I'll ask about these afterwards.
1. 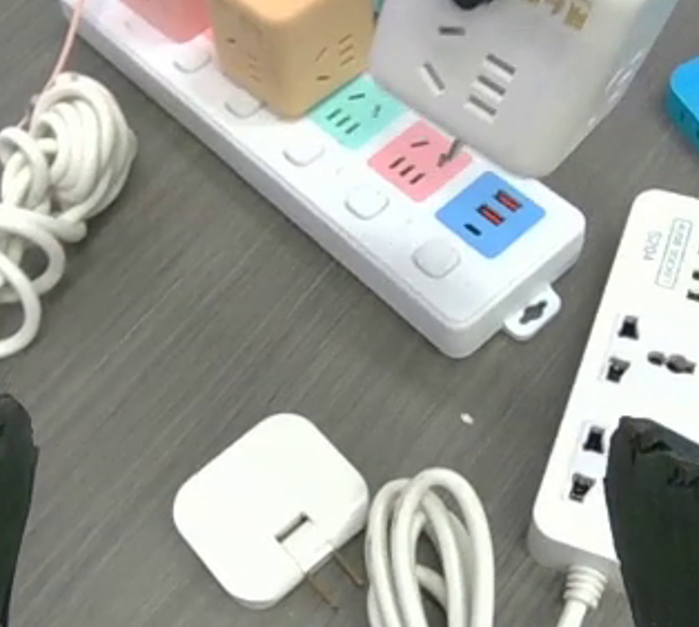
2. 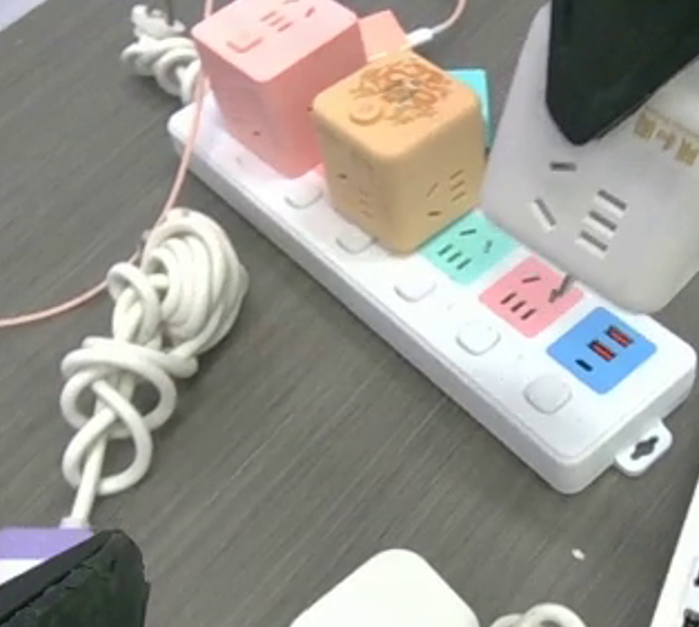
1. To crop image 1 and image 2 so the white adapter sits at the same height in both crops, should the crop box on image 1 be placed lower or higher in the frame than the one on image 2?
higher
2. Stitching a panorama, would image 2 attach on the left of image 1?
yes
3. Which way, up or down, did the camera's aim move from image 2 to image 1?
down
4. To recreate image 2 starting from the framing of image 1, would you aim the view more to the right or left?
left
